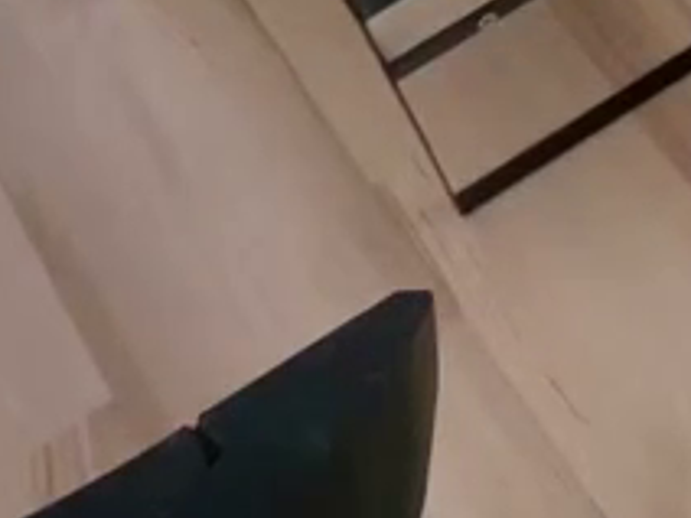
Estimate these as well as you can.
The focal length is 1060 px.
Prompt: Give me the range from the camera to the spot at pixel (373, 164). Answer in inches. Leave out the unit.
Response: 19

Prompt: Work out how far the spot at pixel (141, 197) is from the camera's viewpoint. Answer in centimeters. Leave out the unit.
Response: 51

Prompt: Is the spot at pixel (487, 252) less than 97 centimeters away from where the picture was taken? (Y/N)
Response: Y

